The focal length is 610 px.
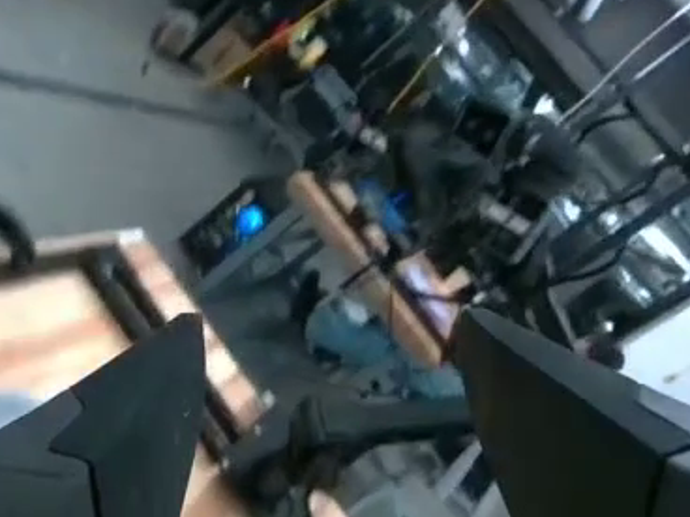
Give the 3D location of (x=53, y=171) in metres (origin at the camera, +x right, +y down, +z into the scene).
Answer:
(-1.281, -0.382, 2.523)

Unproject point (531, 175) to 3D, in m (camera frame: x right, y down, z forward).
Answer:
(0.158, -0.072, 0.540)

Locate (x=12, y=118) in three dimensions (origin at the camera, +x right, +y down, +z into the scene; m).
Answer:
(-1.477, -0.620, 2.516)

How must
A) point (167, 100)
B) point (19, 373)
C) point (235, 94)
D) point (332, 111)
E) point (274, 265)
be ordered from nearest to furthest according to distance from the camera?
point (19, 373) < point (274, 265) < point (167, 100) < point (332, 111) < point (235, 94)

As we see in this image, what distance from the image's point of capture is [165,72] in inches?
187.15

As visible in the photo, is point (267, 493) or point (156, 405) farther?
point (267, 493)

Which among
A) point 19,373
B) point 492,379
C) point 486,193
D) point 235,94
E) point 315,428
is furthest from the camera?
point 235,94

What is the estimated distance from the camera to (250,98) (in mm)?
5179

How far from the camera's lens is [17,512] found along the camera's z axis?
4.3 cm

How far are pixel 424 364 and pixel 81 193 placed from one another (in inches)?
65.28

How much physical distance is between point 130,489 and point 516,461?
54 mm

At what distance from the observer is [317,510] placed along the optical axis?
0.854 m

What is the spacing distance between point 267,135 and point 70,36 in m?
1.943

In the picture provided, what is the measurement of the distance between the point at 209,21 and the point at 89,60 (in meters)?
1.568

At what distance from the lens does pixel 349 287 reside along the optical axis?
2.119 meters

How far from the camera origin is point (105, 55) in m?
3.917

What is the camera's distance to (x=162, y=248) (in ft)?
9.515

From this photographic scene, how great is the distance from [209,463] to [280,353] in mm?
2244

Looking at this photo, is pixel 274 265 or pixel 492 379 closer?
pixel 492 379

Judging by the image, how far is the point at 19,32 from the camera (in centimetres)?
310.0

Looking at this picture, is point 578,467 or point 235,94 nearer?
point 578,467

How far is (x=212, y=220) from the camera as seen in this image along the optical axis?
9.796ft

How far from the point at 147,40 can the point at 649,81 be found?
3925 mm
